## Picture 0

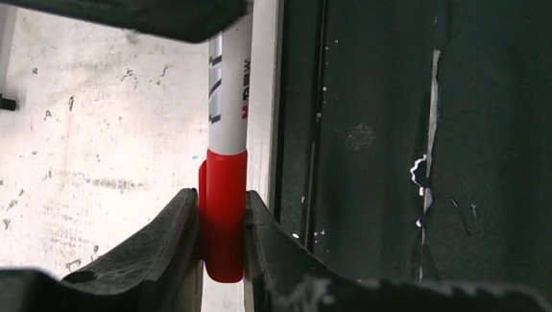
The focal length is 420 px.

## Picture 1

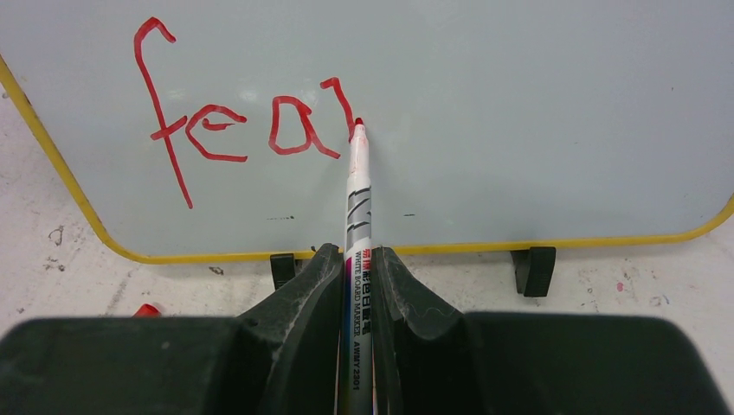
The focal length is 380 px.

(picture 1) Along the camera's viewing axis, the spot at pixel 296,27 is 15.2 centimeters out.
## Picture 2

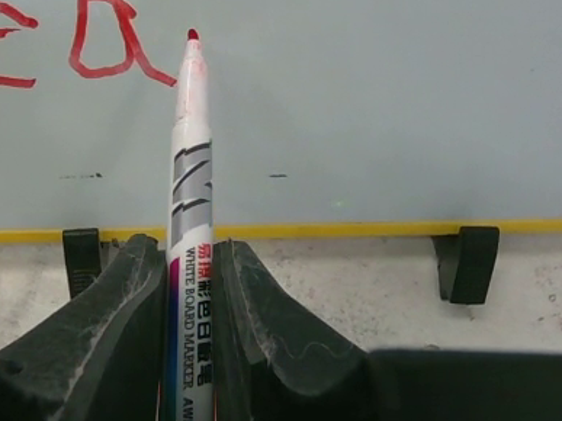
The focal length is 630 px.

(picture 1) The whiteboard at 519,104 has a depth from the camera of 16.5 centimeters.
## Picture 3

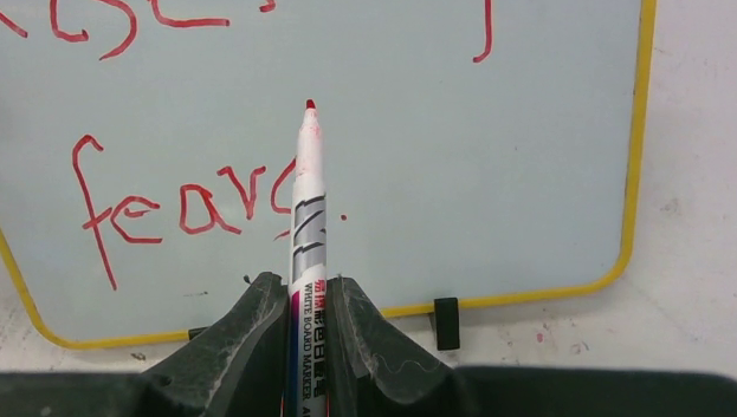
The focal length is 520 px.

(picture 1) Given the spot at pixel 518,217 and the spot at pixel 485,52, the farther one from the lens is the spot at pixel 518,217.
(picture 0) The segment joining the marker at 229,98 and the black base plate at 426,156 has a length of 16.9 centimeters.
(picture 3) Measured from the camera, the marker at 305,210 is 14.3 centimeters away.
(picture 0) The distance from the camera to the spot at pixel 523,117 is 22.8 centimeters.
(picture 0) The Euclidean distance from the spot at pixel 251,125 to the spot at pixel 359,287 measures 23.4 centimeters.
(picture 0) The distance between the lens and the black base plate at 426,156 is 23.9 centimeters.
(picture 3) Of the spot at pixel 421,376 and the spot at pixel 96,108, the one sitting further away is the spot at pixel 96,108.
